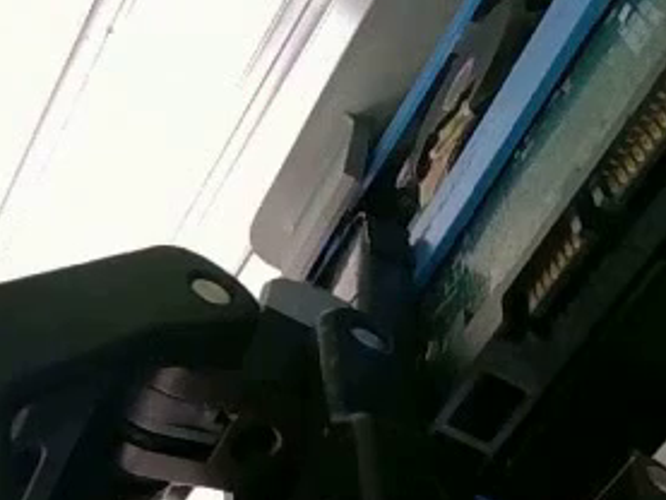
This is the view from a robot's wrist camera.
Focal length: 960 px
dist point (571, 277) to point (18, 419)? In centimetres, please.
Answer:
It comes to 5.8 cm.
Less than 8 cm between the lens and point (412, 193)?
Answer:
No.
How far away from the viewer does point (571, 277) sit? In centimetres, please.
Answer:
10.4 cm.
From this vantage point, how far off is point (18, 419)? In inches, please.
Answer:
About 3.4 in from the camera.
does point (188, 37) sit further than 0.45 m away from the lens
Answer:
No.
